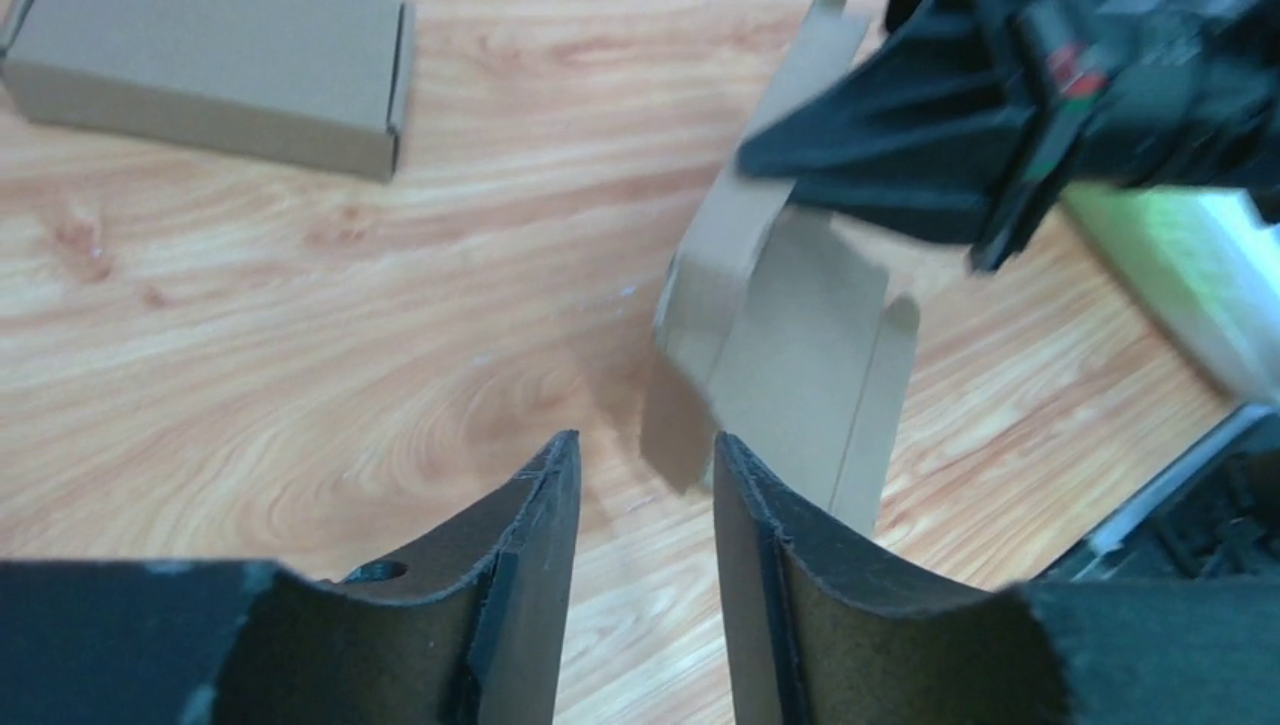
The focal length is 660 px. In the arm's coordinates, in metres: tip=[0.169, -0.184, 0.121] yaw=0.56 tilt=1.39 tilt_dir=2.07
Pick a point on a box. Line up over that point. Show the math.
Box: at (269, 79)
Spot straight below the gripper: (541, 551)
Error right in the picture ≈ -0.130 m
Error up in the picture ≈ 0.165 m
Picture right, in the arm's axes = (cos(yaw), sin(yaw)) = (cos(0.56), sin(0.56)) = (0.847, 0.531)
Picture up, in the arm's axes = (-sin(yaw), cos(yaw)) = (-0.531, 0.847)
Move = error right × picture right + error up × picture up = -0.130 × (0.847, 0.531) + 0.165 × (-0.531, 0.847) = (-0.198, 0.071) m
Goal = tip + move = (0.169, -0.184) + (-0.198, 0.071) = (-0.029, -0.113) m
Length of the move = √((-0.198)² + 0.071²) = 0.210 m
Lined up already (within 0.02 m)? 0.210 ≥ 0.02, so no
